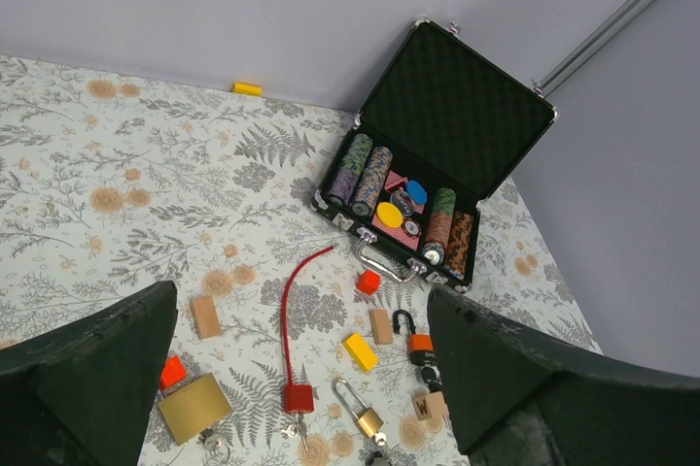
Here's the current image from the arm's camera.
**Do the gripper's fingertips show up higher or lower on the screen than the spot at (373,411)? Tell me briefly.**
The gripper's fingertips are higher in the photo.

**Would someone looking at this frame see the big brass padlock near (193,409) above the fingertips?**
No.

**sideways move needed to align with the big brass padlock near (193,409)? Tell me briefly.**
About 117 millimeters left.

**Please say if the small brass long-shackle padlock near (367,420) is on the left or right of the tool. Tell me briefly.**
Right.

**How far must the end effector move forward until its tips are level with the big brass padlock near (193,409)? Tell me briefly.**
65 millimeters ahead.

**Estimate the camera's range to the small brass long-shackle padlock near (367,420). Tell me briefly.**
Close to 526 millimeters.

